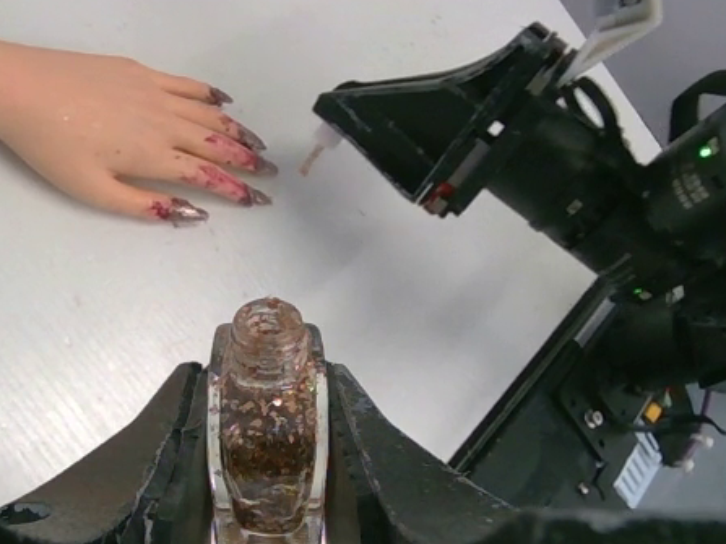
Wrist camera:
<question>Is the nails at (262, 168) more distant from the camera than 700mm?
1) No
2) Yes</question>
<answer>1) No</answer>
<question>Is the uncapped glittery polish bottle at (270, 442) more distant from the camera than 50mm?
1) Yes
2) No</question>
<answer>1) Yes</answer>
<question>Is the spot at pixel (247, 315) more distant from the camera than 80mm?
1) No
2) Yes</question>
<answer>2) Yes</answer>
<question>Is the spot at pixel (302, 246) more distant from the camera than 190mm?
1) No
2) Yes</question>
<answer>2) Yes</answer>
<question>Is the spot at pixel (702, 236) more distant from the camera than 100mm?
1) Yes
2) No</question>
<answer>1) Yes</answer>
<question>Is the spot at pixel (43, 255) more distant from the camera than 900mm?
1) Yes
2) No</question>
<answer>2) No</answer>
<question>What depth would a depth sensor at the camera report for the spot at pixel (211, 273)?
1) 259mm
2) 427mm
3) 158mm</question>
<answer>2) 427mm</answer>
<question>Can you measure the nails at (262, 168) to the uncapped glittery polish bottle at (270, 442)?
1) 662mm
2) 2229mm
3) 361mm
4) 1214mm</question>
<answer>3) 361mm</answer>
